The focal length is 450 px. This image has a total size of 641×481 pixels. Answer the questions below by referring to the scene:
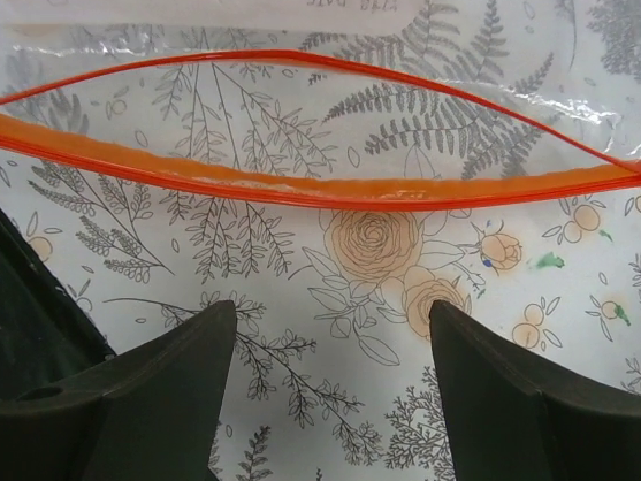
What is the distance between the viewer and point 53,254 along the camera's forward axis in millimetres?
186

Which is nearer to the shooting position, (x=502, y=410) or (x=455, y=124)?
(x=502, y=410)

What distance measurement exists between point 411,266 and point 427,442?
0.075 meters

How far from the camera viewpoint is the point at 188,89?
196mm

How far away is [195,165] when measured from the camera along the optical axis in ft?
0.631

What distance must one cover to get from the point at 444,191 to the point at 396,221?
0.025 m

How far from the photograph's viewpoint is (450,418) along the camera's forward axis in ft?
0.403

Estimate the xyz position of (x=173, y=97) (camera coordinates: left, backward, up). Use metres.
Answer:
(0.062, -0.195, 0.061)

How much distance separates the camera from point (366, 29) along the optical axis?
203 mm

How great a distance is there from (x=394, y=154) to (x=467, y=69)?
53 millimetres

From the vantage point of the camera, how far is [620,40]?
0.209m

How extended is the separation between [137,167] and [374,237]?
102 mm

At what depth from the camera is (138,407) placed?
79 mm

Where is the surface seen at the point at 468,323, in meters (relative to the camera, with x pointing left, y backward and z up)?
(-0.039, -0.117, -0.022)

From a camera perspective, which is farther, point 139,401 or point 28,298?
point 28,298

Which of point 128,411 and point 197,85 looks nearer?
point 128,411

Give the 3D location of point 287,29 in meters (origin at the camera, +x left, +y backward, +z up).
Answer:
(0.014, -0.201, 0.092)

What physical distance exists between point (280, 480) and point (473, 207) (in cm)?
14.2

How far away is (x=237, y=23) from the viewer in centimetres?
20.0

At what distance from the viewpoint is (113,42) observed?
0.196m

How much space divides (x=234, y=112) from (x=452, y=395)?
0.469ft
